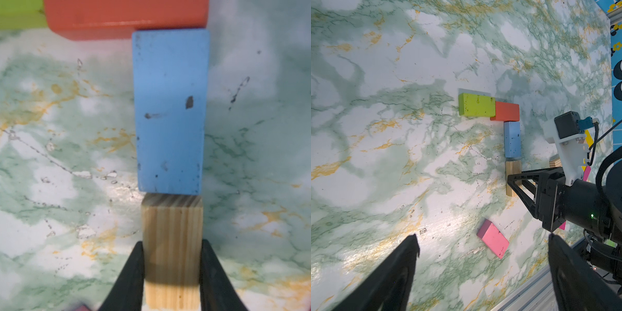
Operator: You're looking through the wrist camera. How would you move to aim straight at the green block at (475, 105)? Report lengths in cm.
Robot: left by 0.5 centimetres, then up by 2.1 centimetres
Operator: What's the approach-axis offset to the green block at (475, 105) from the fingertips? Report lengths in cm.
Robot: 19.9 centimetres
